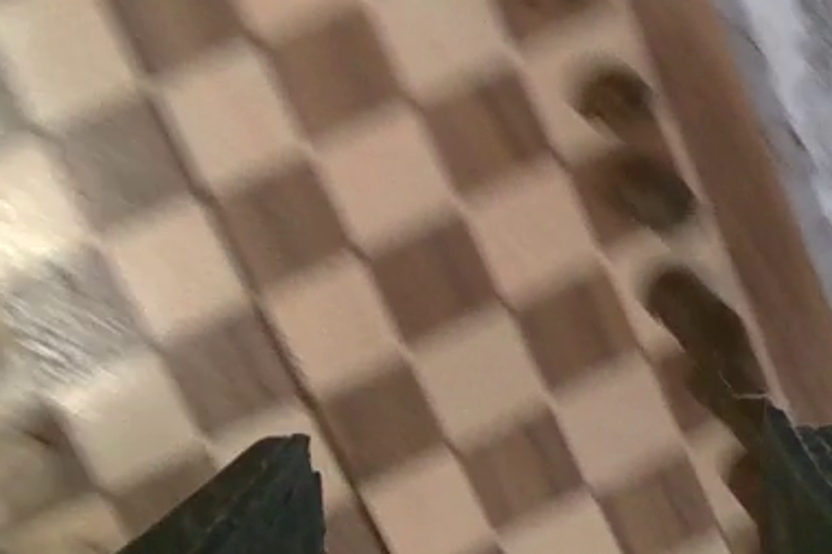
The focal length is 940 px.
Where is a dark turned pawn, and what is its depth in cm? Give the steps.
Pixel: (611, 93)
Edges: (590, 75), (641, 126)
Apparent span = sqrt((641 - 590)**2 + (126 - 75)**2) = 72 px
Real span ~ 2.0 cm
Distance from the camera = focal length * real span / apparent span = 940 * 2.0 / 72 = 26.1 cm
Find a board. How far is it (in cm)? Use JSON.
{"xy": [250, 152], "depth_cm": 24.3}
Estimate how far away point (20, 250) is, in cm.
23.7
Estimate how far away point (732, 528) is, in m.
0.28
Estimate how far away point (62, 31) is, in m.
0.23
